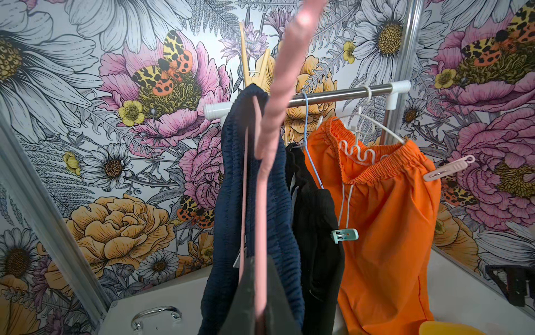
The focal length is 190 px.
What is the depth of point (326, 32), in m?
0.605
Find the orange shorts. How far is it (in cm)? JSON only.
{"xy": [383, 303], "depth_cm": 43.6}
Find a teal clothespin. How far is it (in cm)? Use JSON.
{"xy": [348, 234], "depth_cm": 26.0}
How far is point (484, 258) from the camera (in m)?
0.631
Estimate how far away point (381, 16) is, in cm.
64.7
